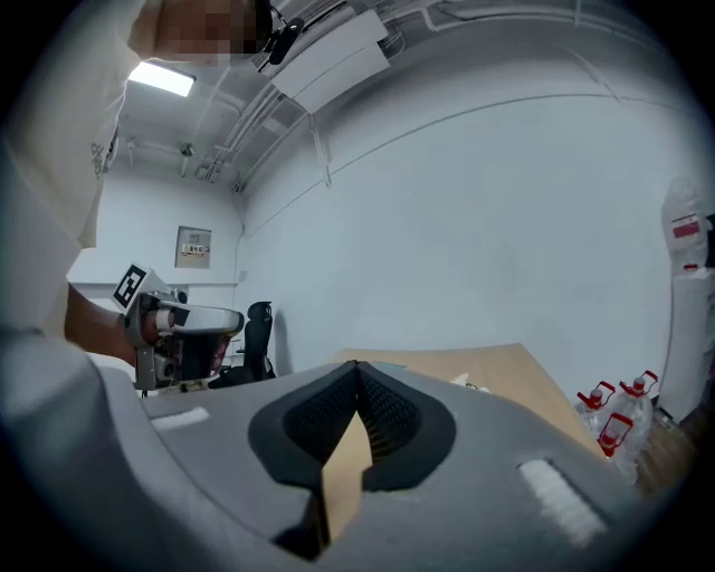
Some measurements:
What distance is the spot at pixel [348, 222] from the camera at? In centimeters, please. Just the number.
112.0

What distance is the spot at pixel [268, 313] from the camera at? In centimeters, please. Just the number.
142.6

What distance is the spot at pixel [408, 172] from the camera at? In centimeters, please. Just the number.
88.6

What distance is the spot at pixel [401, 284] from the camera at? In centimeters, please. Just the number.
91.5

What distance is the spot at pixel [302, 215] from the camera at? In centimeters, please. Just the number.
139.5

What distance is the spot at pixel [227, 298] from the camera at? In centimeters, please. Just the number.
187.5

